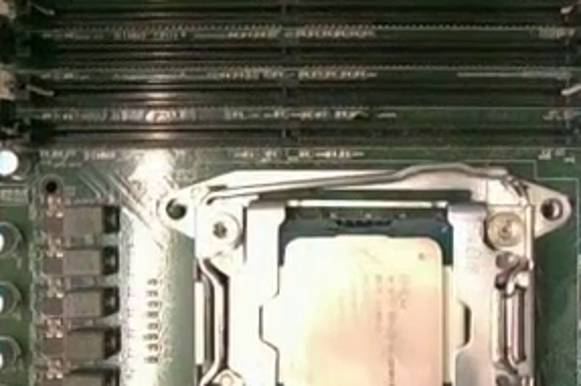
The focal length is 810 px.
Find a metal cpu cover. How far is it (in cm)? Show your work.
Pixel: (365, 298)
Edges: (197, 320), (533, 320)
Size in the image = 533 − 197 = 336 px
Physical size ≈ 8.2 cm
Depth = focal length × physical size / size in the image = 810 × 8.2 / 336 = 19.8 cm
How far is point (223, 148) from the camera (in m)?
0.202
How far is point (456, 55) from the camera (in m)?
0.200
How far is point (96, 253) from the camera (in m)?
0.195
